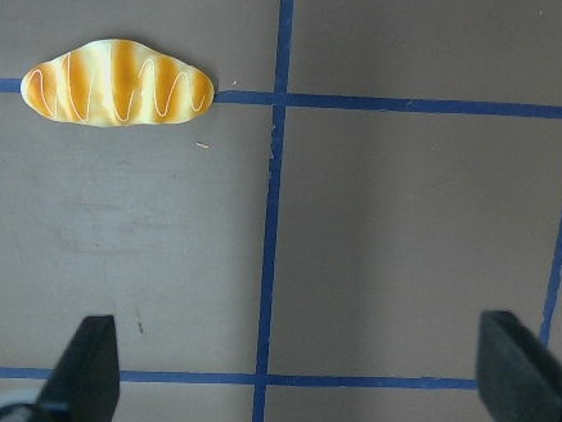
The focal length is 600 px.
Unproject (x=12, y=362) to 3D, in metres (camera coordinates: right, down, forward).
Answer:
(-0.225, 0.127, 0.501)

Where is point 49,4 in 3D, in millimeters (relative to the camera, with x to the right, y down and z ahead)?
(-168, -150, 423)

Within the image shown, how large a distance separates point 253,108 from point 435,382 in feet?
0.94

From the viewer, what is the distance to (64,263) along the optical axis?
1.574 feet

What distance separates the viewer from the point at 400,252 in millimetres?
500

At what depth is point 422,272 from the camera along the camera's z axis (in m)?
0.51

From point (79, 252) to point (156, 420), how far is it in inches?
6.46

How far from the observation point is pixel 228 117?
0.46m

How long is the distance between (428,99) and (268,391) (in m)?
0.28

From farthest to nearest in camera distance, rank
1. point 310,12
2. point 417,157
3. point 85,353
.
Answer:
point 417,157 > point 310,12 > point 85,353

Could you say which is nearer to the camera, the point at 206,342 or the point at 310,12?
the point at 310,12

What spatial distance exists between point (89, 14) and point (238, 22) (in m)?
0.11

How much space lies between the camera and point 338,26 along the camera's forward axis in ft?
1.46

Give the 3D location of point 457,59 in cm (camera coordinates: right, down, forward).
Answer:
(13.4, -11.5, 45.8)

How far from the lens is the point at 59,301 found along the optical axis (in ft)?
1.60

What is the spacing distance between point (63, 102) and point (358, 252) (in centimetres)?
25.6

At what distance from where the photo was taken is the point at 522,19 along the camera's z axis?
0.45 meters

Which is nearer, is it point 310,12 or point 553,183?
point 310,12

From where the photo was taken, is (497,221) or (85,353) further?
(497,221)

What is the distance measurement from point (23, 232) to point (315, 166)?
0.24 metres

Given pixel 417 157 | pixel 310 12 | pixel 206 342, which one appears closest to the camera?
pixel 310 12

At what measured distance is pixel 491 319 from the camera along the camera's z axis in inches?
5.58

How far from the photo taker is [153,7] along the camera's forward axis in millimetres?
429
